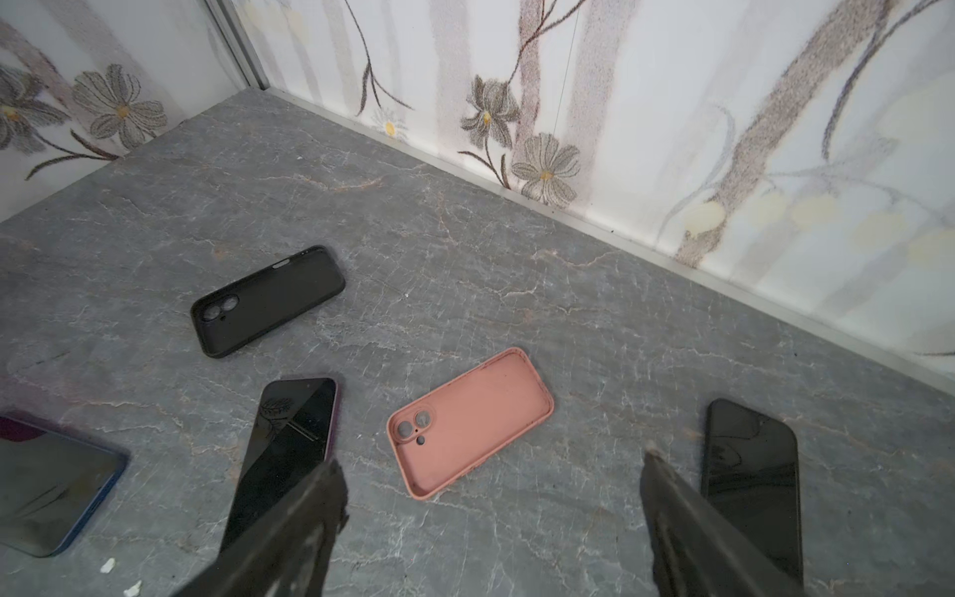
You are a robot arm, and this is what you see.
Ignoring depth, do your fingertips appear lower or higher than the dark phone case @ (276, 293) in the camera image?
The fingertips are lower in the camera image.
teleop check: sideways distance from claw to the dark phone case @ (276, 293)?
Roughly 24.1 centimetres to the left for the dark phone case @ (276, 293).
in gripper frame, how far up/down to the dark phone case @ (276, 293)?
The up/down move of the end effector in its own frame that lines it up with the dark phone case @ (276, 293) is 9.3 centimetres down.
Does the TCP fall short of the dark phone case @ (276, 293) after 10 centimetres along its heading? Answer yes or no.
Yes
